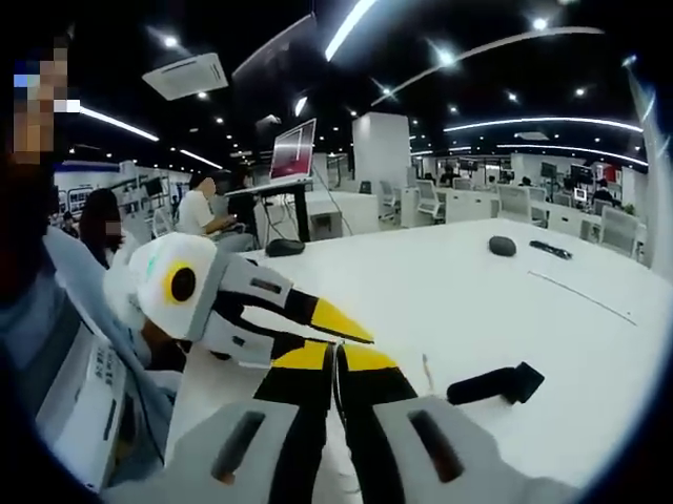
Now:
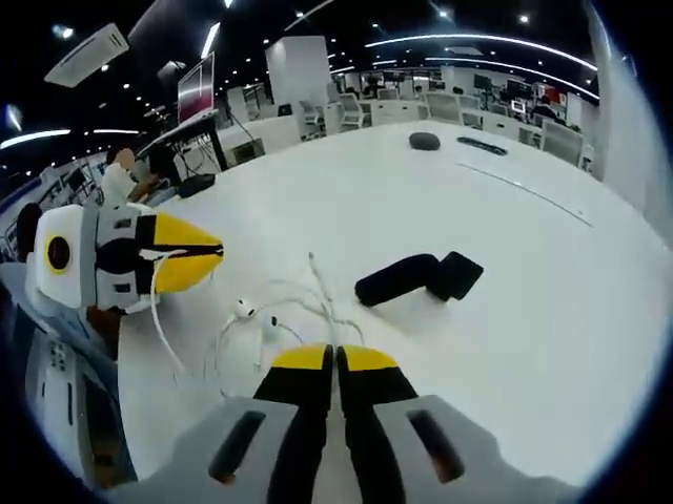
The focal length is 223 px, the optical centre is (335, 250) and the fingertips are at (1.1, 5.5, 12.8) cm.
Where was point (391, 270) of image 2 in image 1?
[478, 379]
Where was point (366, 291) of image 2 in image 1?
[454, 393]
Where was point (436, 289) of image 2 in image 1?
[509, 394]
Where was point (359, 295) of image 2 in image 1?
[448, 395]
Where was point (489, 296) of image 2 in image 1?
[549, 402]
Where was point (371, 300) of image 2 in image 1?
[457, 401]
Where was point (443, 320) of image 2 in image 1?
[510, 421]
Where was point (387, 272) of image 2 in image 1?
[475, 381]
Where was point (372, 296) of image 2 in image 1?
[459, 398]
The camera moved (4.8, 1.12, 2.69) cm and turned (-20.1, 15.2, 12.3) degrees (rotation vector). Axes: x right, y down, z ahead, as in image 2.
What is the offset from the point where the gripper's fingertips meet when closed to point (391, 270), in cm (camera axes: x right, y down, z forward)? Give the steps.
Match in image 1: (478, 379)
Lens distortion: too large to triangulate
Estimated depth ≈ 13.8 cm
Right of the camera = (x - centre x) * depth / focal length = (391 - 335) * 13.8 / 223 = 3.5 cm
Down from the camera = (y - centre y) * depth / focal length = (270 - 250) * 13.8 / 223 = 1.2 cm
Offset = (right, down, depth) - fingertips = (3.5, 1.2, 13.8) - (1.1, 5.5, 12.8) = (2.4, -4.3, 1.0) cm
Is that point where the fingertips would close? no
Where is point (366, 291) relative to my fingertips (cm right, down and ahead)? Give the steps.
Match in image 1: (454, 393)
Lens distortion: too large to triangulate
Estimated depth ≈ 14.6 cm
Right of the camera = (x - centre x) * depth / focal length = (366 - 335) * 14.6 / 223 = 2.0 cm
Down from the camera = (y - centre y) * depth / focal length = (291 - 250) * 14.6 / 223 = 2.7 cm
Offset = (right, down, depth) - fingertips = (2.0, 2.7, 14.6) - (1.1, 5.5, 12.8) = (0.9, -2.8, 1.8) cm
Is that point where the fingertips would close? no
